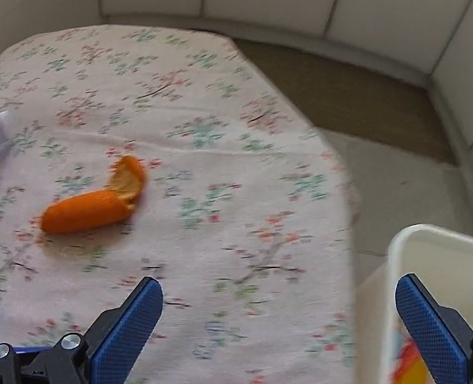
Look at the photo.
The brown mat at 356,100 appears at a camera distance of 75.9 cm.
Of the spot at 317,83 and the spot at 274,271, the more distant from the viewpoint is the spot at 317,83.
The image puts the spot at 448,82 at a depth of 67.9 cm.
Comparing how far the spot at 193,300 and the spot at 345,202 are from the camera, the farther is the spot at 345,202.
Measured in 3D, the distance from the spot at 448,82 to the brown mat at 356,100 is 32.7 cm.
